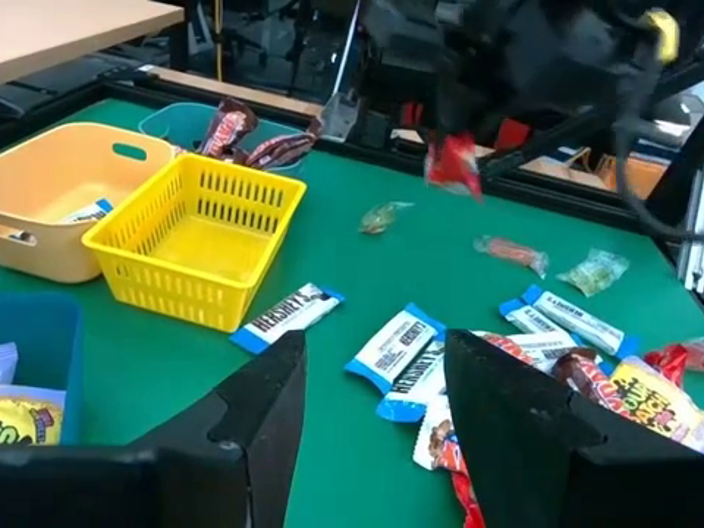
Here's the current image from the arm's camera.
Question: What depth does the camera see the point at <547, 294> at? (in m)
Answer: 0.44m.

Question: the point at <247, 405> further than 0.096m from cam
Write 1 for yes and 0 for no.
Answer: 0

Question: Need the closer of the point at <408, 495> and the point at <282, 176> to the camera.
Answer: The point at <408, 495>.

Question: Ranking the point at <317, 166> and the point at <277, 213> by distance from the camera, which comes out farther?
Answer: The point at <317, 166>.

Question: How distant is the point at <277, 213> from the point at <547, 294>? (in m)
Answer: 0.25m.

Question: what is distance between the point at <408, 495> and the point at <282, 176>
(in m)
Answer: 0.26m.

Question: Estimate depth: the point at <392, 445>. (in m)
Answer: 0.28m.

